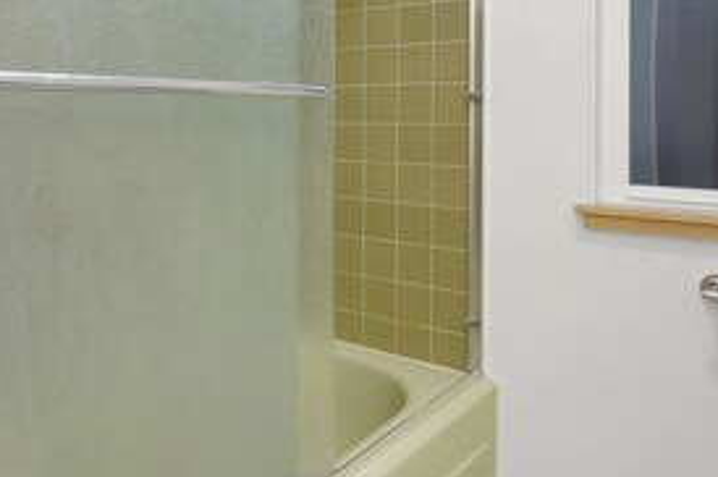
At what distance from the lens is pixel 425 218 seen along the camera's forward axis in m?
1.98

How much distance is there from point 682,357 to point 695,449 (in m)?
0.21

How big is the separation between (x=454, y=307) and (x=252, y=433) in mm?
936

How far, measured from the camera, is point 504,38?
1751 millimetres

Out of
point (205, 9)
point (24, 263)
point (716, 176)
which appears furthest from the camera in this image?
point (716, 176)

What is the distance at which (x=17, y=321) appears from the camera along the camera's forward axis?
2.54 ft

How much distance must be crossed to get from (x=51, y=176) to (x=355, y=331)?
1.53 metres

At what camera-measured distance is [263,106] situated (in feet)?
3.54

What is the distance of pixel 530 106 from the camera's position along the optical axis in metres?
1.74

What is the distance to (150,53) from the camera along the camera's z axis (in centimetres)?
86

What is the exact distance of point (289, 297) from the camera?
3.95ft

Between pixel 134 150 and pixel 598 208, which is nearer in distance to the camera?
pixel 134 150

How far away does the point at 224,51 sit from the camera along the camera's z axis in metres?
0.98

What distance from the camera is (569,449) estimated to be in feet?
6.05

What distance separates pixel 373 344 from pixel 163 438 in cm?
123

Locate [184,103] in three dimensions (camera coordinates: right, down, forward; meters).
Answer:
(-0.26, -0.20, 0.93)

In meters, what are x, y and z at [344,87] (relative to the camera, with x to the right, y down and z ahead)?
(-0.05, -0.51, 2.11)

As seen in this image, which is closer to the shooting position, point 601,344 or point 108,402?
point 108,402

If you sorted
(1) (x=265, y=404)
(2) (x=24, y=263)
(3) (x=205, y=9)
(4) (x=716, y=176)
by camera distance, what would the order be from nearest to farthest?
(2) (x=24, y=263) → (3) (x=205, y=9) → (1) (x=265, y=404) → (4) (x=716, y=176)

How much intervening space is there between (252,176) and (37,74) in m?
0.42

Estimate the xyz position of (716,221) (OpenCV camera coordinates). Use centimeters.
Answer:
(81, -6, 154)

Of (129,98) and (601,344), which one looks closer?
(129,98)

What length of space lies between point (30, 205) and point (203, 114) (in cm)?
30
